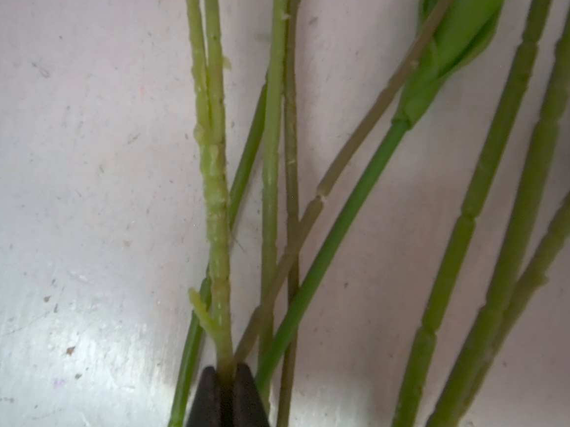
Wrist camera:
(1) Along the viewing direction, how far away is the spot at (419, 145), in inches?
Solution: 5 inches
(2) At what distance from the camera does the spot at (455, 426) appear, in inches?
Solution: 5 inches
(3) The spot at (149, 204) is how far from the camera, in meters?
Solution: 0.12 meters
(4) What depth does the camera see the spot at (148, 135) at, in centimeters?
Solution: 12 centimeters
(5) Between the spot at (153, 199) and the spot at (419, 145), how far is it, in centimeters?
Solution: 10 centimeters
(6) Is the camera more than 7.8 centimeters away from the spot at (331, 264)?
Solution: Yes
